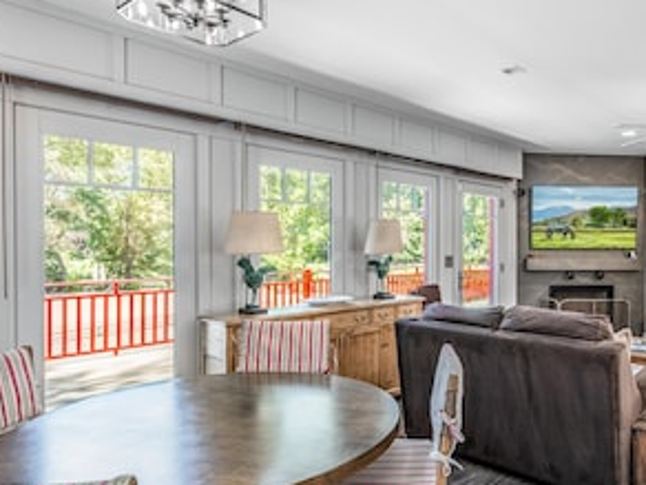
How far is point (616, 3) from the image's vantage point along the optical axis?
2.57 metres

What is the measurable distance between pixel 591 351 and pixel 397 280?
11.0ft

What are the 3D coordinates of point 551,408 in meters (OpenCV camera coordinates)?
(1.24, 0.89, 2.71)

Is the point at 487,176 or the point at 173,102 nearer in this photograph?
the point at 173,102

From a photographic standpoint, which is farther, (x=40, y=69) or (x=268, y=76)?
(x=268, y=76)

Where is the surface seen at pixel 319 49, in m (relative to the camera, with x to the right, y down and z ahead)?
(0.03, -1.26, 3.66)

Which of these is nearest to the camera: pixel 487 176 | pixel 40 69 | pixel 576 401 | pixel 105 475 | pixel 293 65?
pixel 105 475

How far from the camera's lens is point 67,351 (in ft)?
12.8

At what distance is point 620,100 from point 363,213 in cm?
253

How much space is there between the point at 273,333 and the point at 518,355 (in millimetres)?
1345

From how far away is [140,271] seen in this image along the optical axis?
13.2ft

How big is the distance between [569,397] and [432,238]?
11.2 feet

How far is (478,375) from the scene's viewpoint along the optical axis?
308 cm

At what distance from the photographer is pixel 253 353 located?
10.1 ft

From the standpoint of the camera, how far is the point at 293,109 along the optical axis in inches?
176

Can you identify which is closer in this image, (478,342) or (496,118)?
(478,342)

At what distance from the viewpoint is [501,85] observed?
4.10 m

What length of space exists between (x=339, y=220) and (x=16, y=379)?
2986 millimetres

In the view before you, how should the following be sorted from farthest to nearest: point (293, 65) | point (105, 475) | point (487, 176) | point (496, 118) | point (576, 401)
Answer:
point (487, 176)
point (496, 118)
point (293, 65)
point (576, 401)
point (105, 475)

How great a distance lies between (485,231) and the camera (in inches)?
263

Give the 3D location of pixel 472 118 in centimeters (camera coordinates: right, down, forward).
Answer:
(154, -125, 527)

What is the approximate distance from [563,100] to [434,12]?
2.13m

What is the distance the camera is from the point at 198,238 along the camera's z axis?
4217mm
